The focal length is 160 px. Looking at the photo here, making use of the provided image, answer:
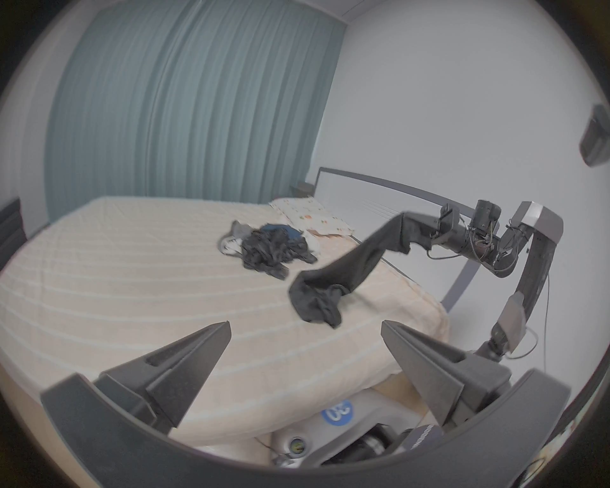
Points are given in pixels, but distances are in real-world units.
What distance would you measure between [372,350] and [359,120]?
149.0 centimetres

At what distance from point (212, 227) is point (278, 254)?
1.448 feet

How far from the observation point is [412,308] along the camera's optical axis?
0.574 metres

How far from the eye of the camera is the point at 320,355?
348mm

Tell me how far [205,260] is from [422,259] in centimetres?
95.9

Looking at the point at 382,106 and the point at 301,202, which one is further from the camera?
the point at 301,202

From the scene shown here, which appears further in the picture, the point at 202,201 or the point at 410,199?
the point at 202,201

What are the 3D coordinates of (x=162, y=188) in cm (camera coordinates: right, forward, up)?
(-140.7, 126.9, 55.1)

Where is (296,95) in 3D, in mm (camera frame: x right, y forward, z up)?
(-84, 1374, 1567)

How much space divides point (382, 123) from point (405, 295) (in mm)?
1090

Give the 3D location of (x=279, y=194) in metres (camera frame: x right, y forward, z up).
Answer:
(-0.298, 1.900, 0.581)

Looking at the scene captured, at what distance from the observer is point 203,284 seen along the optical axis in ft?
1.491

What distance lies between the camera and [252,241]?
620 millimetres

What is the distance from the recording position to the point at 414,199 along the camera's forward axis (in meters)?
0.743

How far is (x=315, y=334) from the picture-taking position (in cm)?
40.2

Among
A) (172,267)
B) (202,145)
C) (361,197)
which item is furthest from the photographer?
(202,145)

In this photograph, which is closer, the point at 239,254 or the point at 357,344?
the point at 357,344

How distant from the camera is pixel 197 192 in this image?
1449mm

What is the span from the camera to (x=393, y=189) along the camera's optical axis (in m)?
0.856

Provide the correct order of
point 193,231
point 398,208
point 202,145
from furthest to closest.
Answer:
point 202,145, point 398,208, point 193,231

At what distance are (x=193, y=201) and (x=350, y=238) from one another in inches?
49.24

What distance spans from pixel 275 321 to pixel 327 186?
127.8 cm

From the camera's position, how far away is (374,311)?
52.6 cm
